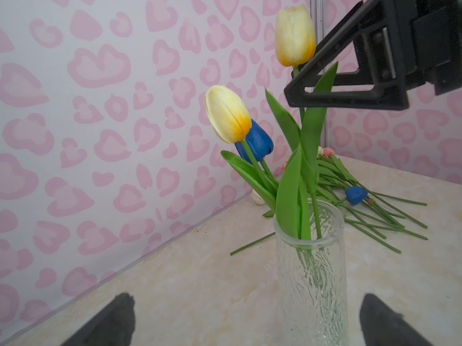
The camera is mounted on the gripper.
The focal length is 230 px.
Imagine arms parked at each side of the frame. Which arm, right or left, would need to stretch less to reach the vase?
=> right
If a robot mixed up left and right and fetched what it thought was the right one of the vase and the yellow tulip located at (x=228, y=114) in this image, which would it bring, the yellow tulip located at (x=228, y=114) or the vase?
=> the yellow tulip
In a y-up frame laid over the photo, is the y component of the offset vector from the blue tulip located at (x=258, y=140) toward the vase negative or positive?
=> negative
